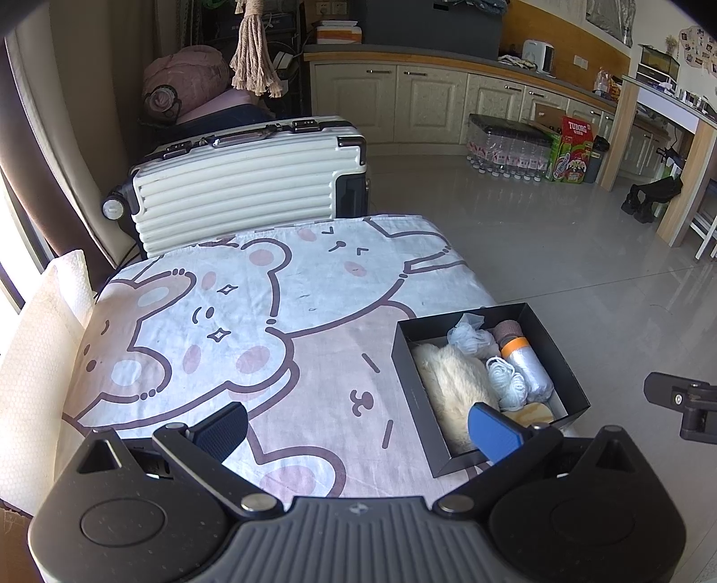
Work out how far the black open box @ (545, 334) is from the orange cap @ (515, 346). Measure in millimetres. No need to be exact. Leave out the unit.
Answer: 46
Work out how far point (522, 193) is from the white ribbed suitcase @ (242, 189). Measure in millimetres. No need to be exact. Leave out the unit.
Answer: 1200
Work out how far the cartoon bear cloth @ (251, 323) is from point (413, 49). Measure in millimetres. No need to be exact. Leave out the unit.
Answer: 1356
